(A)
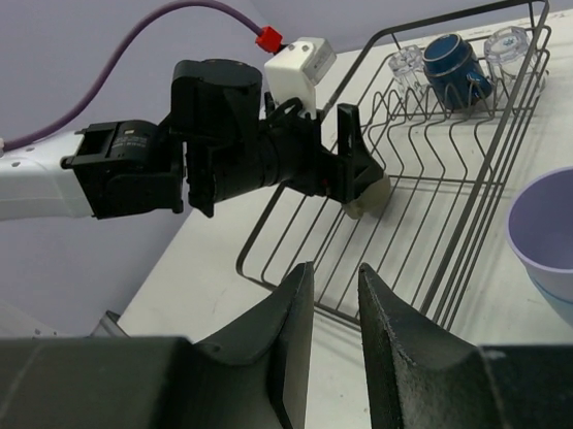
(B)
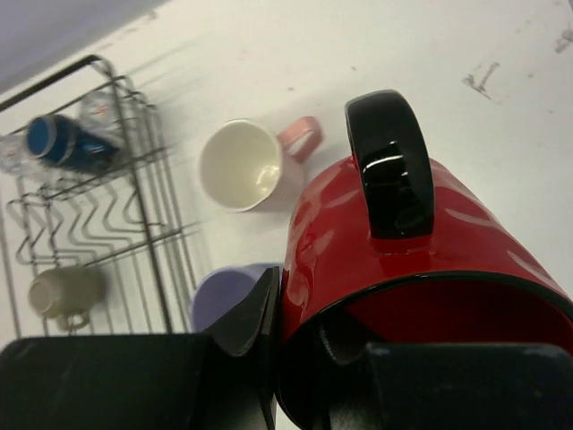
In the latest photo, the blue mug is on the left.
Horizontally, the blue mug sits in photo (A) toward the right.
